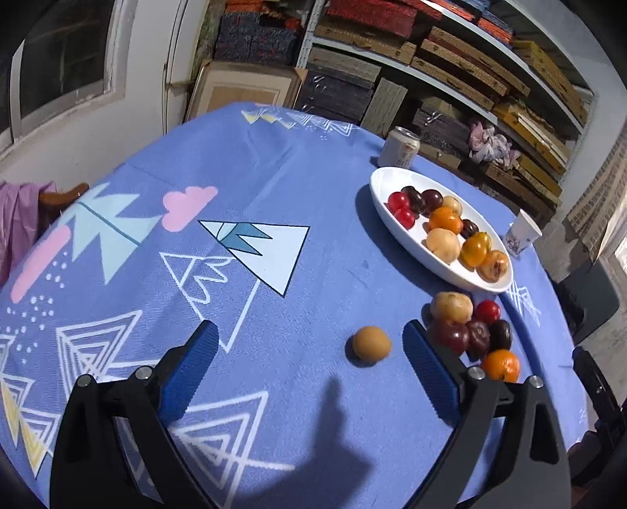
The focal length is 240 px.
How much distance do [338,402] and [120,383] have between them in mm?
131

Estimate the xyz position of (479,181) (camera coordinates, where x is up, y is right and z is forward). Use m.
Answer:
(0.468, 1.040, 1.147)

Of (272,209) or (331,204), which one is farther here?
(331,204)

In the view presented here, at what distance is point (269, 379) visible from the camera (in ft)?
0.461

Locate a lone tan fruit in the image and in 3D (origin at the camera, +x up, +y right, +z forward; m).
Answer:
(371, 344), at (-0.059, 0.043, 0.154)

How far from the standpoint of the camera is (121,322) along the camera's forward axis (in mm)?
130

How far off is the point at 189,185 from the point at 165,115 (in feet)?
4.268

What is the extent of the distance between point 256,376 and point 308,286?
86 mm

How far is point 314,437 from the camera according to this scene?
0.120 m

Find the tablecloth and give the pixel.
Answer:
(243, 176)

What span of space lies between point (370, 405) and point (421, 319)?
10.0 centimetres

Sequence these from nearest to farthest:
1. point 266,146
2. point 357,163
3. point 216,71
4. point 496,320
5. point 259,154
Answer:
point 496,320, point 259,154, point 266,146, point 357,163, point 216,71

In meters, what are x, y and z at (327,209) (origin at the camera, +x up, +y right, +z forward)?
(0.058, 0.021, 0.282)

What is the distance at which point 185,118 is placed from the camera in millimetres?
1185

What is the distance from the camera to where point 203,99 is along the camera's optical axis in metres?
1.096

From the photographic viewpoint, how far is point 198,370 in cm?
8.6

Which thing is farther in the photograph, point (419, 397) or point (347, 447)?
point (419, 397)

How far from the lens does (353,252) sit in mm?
242

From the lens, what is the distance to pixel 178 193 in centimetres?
23.5
